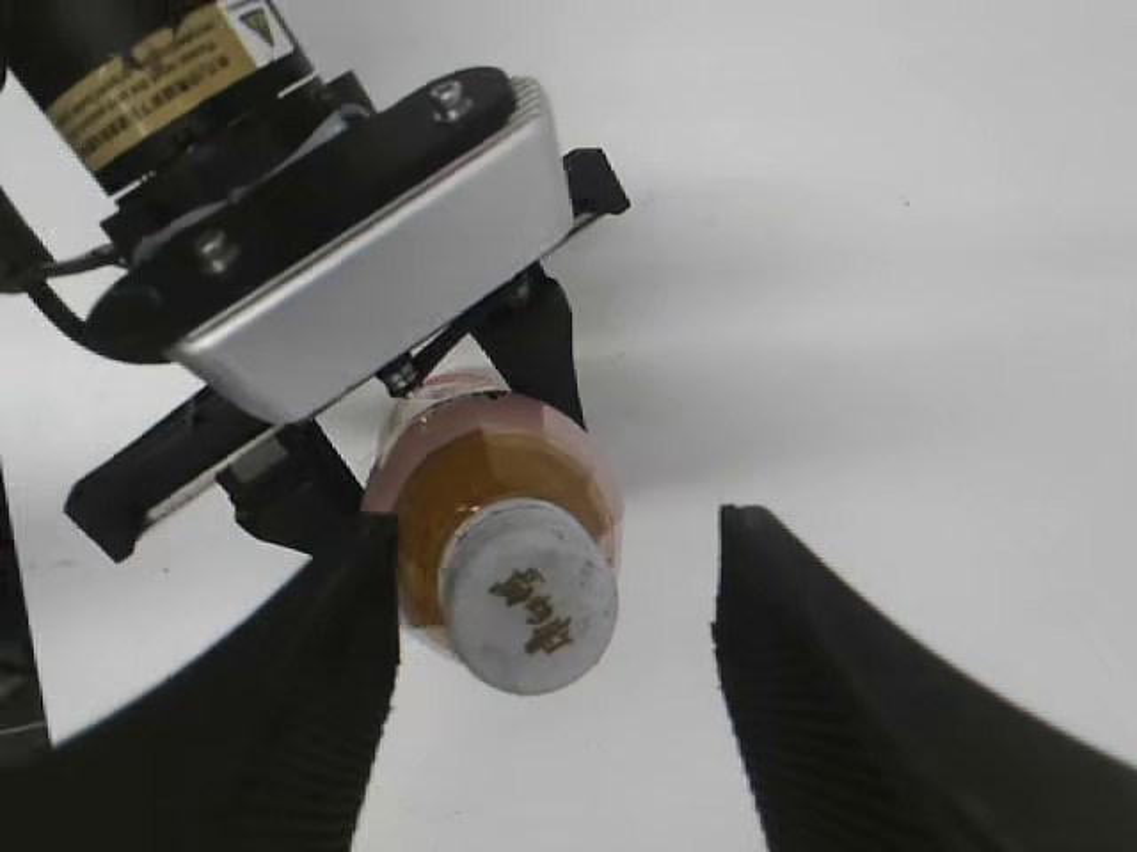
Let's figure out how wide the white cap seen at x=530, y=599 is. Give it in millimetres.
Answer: About 27 millimetres.
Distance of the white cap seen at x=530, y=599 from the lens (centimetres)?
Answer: It's about 12.2 centimetres away.
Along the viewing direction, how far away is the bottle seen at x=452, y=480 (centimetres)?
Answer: Close to 15.3 centimetres.
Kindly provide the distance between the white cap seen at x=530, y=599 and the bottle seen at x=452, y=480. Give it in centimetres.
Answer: That's roughly 3.6 centimetres.
